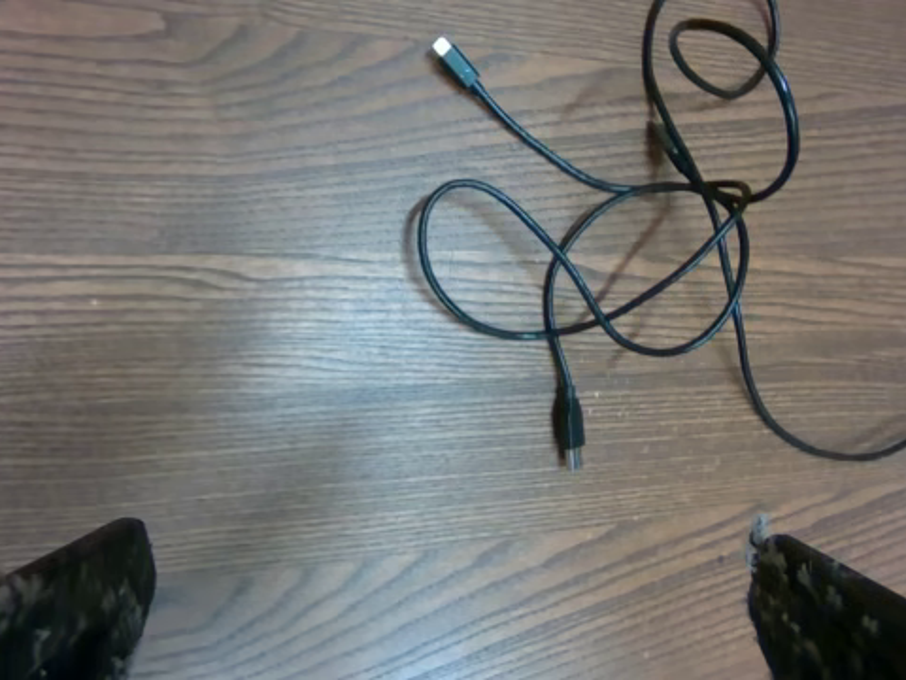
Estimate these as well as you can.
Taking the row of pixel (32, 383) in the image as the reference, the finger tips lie below it.
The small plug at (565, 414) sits 27 cm from the gripper's fingertips.
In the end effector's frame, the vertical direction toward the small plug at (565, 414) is down.
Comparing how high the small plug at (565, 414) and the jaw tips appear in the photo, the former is higher.
